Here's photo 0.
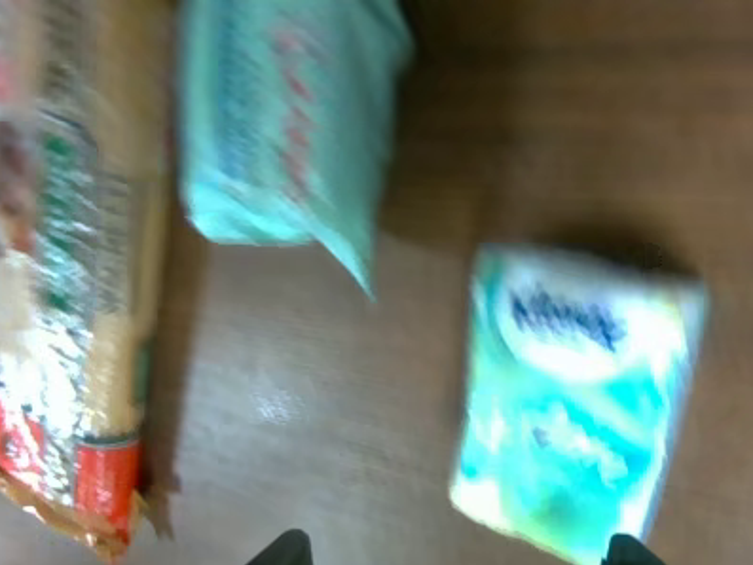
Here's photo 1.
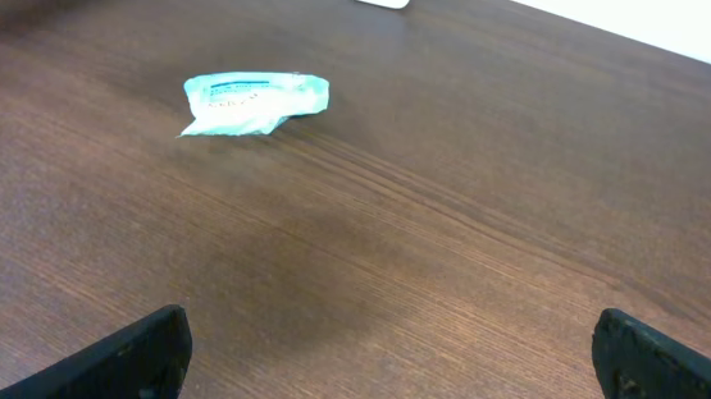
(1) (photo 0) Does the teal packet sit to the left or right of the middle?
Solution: right
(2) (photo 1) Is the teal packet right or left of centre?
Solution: left
